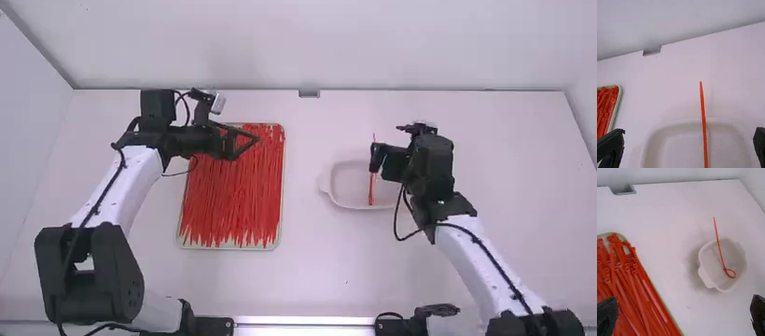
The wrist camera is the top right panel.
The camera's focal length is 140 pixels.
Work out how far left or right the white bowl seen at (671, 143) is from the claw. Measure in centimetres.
left by 3.7 centimetres

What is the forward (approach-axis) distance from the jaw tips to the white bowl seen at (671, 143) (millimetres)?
around 132 millimetres

